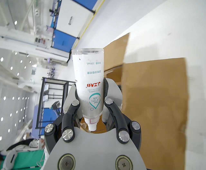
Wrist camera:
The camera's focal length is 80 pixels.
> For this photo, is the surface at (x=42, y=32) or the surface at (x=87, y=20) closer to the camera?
Looks like the surface at (x=87, y=20).
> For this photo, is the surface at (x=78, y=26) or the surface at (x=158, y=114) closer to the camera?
Looks like the surface at (x=158, y=114).
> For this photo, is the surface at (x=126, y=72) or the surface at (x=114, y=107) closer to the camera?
Looks like the surface at (x=114, y=107).
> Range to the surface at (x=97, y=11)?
Roughly 2.39 m from the viewpoint.
